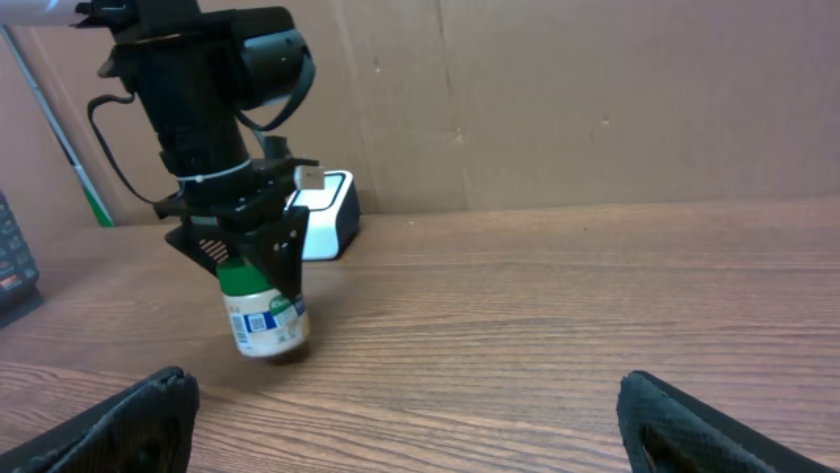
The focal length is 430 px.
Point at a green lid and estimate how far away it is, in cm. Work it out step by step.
Position in the image: (243, 281)
Edge pixels: (236, 258), (248, 294)
Apparent size = sqrt((248 - 236)^2 + (294 - 258)^2) = 38 px
True size ≈ 3.2 cm
Depth = focal length * true size / apparent size = 430 * 3.2 / 38 = 36.2 cm
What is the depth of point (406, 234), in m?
0.612
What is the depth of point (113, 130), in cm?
85.1
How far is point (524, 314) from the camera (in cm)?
40.2
